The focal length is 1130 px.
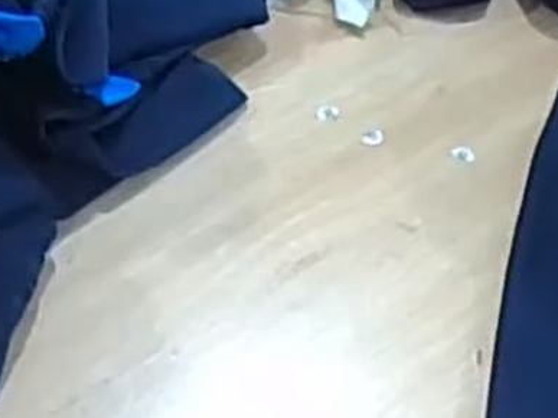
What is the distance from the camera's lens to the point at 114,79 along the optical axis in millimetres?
520

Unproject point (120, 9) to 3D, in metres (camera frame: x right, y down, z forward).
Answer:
(-0.073, -0.093, 0.527)

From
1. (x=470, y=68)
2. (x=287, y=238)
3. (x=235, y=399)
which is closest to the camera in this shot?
(x=235, y=399)

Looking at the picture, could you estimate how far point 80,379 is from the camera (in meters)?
0.457

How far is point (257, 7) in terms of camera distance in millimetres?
574

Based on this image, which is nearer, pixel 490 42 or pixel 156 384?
pixel 156 384

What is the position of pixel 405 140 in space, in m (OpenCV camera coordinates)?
(0.062, -0.033, 0.551)

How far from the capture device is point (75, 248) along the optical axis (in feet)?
1.636

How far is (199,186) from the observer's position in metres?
0.526

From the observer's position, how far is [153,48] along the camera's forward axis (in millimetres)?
536

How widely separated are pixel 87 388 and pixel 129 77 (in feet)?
0.492

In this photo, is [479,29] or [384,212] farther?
[479,29]

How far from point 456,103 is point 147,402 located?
0.223m

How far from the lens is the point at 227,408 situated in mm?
456

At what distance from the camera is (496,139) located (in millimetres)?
552

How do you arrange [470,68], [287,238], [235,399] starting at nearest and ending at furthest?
[235,399] → [287,238] → [470,68]

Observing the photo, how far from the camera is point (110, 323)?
1.563ft

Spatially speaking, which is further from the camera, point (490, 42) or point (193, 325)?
point (490, 42)

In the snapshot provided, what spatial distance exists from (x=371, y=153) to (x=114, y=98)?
0.125 meters

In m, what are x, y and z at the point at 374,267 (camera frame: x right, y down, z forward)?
(0.042, 0.026, 0.503)

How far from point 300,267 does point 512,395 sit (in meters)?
0.109

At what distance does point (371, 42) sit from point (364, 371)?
0.198 meters
